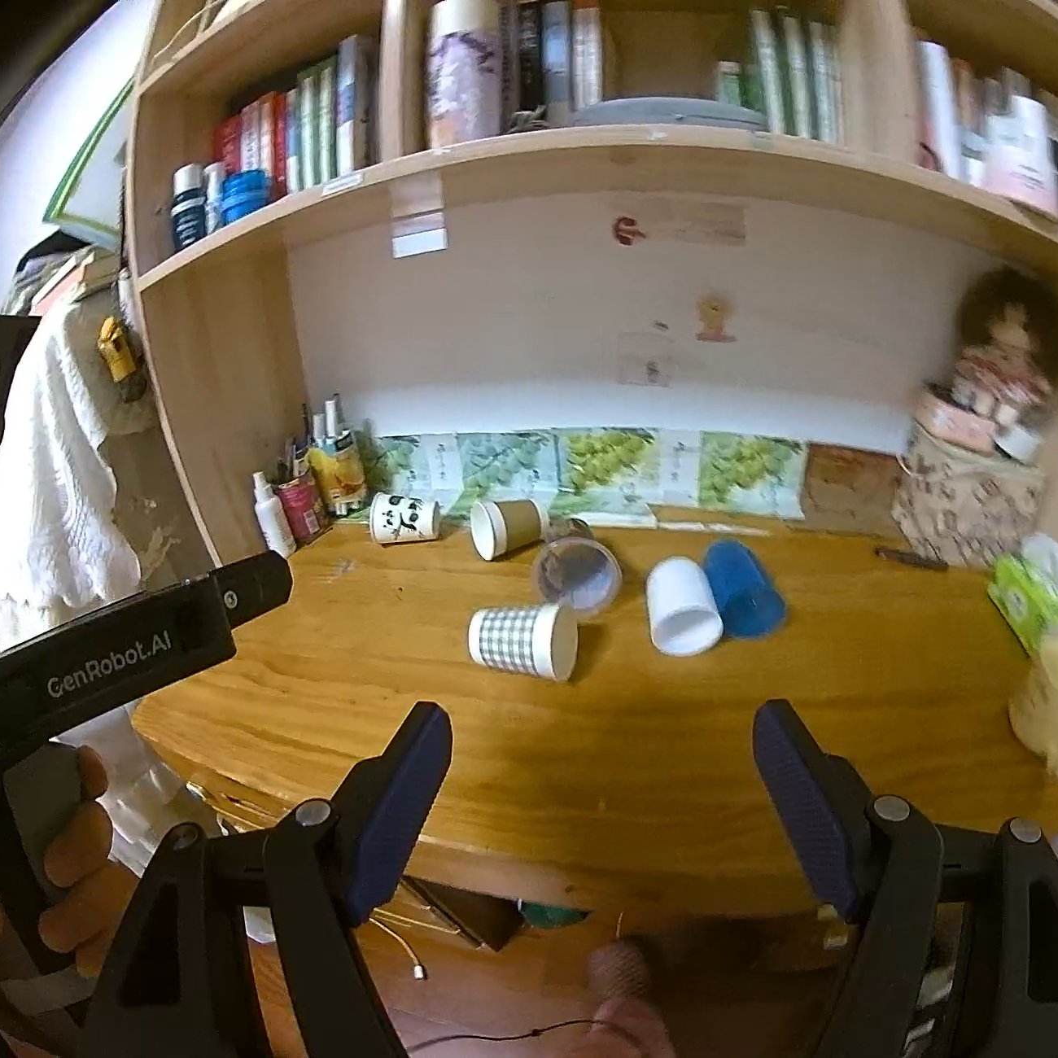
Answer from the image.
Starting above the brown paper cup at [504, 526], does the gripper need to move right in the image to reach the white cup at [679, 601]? yes
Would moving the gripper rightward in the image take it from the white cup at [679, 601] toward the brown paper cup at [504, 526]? no
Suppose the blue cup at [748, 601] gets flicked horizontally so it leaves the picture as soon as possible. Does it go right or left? right
